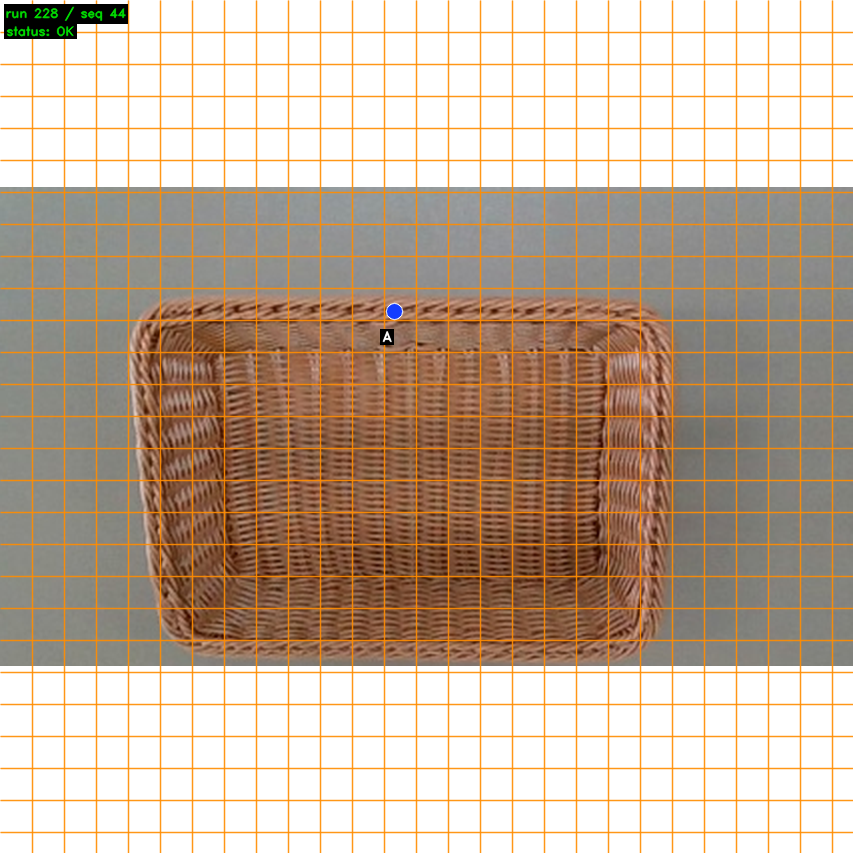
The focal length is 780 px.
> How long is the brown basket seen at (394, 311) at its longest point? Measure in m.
0.339
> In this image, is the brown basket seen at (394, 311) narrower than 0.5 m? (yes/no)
Yes
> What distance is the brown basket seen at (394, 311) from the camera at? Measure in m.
0.476
